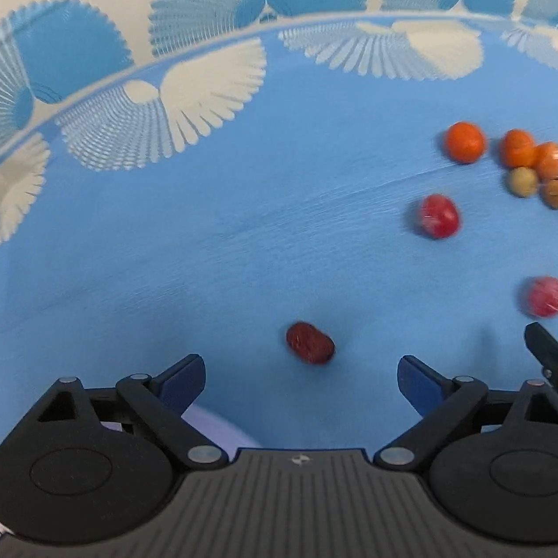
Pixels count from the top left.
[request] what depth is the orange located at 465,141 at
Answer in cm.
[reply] I'd estimate 22.7 cm.
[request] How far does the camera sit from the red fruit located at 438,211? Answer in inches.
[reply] 8.2 in.
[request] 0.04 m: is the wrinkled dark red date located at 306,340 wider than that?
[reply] No.
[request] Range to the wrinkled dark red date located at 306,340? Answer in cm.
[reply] Its depth is about 20.1 cm.
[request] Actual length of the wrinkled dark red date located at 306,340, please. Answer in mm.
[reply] Approximately 33 mm.
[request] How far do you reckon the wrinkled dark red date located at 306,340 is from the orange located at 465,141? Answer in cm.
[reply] I'd say 20.1 cm.
